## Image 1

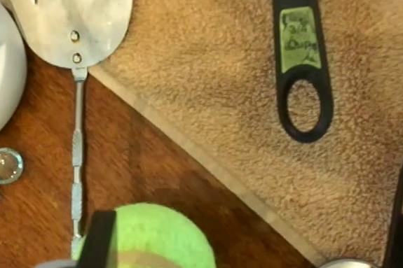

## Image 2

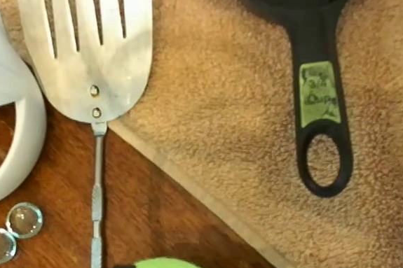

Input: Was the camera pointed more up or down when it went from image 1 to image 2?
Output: Up
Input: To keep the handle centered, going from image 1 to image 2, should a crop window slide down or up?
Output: Down
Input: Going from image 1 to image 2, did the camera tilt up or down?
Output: Up
